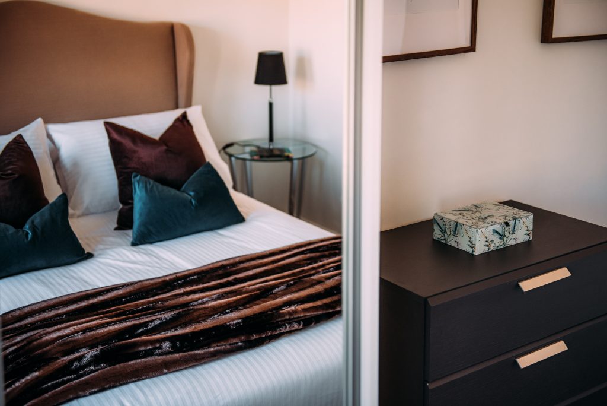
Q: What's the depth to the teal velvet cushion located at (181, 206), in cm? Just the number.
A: 386.5
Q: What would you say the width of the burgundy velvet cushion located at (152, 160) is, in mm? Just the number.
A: 409
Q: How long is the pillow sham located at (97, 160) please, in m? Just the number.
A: 0.699
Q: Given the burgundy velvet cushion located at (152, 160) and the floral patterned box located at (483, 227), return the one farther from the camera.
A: burgundy velvet cushion
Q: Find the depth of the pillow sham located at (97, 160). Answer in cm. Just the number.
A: 404.8
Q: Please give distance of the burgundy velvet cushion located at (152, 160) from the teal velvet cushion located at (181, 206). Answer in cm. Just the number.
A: 28.4
